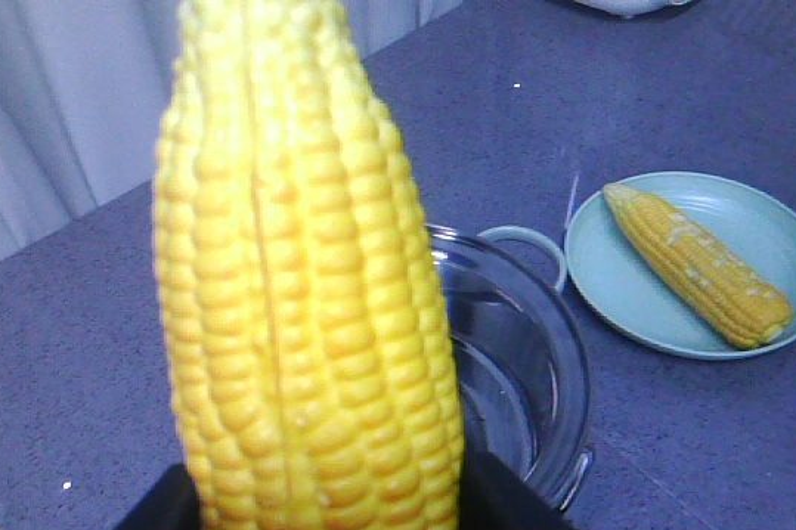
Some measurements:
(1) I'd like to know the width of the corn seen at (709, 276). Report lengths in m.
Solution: That'd be about 0.049 m.
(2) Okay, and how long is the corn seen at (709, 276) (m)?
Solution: Roughly 0.183 m at its longest.
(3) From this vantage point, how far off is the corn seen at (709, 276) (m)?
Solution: Maybe 0.544 m.
